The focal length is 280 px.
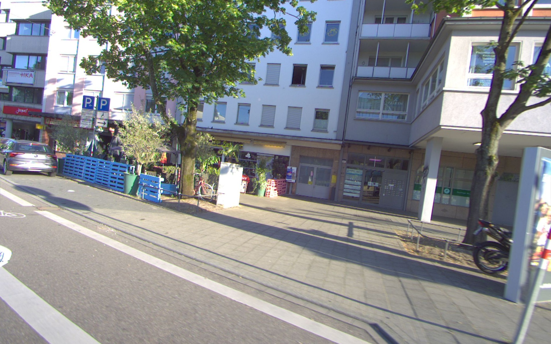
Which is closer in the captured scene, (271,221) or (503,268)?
(503,268)

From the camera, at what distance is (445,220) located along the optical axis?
1572 centimetres

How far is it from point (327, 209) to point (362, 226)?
399cm

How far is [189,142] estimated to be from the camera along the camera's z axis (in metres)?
10.3

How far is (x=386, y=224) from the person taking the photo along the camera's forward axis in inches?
454

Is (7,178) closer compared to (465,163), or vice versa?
(7,178)

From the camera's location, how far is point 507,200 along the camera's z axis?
16562 mm

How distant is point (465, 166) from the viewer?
1727 centimetres

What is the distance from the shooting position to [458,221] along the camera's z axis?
15915mm

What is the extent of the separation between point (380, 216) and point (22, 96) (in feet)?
151

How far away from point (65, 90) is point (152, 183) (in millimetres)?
23426

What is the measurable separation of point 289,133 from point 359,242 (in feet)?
45.2

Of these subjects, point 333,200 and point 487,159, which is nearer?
point 487,159

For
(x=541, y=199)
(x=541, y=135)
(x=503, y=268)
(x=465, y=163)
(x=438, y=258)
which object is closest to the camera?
(x=541, y=199)

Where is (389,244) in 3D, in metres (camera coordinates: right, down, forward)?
(2.97, 1.65, 7.49)

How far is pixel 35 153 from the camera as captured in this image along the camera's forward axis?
39.1ft

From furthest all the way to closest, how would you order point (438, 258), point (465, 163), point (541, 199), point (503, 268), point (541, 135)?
point (465, 163), point (541, 135), point (438, 258), point (503, 268), point (541, 199)

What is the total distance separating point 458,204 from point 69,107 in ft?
105

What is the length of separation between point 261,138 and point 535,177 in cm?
1723

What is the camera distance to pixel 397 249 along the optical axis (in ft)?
23.0

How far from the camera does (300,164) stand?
2036 cm

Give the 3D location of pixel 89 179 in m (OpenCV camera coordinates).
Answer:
(-8.09, 0.00, 12.26)

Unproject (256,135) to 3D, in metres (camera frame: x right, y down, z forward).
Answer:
(-1.41, -2.95, 19.49)
